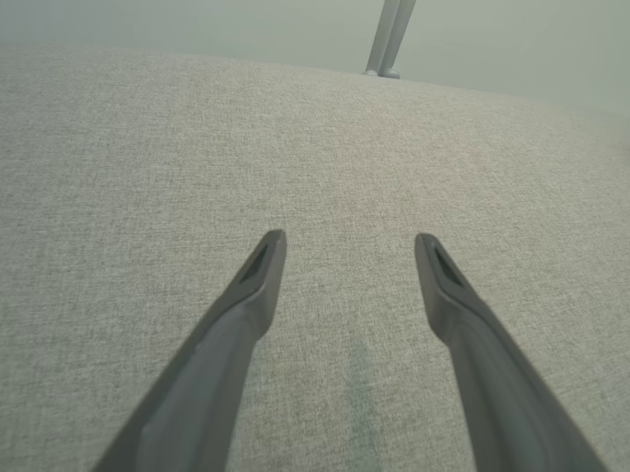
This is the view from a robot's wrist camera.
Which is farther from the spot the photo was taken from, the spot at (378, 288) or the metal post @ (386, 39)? metal post @ (386, 39)
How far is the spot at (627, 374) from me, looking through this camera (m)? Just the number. 0.161
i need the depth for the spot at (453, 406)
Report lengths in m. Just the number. 0.139
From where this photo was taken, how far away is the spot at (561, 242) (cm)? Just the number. 20.9
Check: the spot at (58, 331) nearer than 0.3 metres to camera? Yes
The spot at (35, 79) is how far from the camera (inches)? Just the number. 8.8
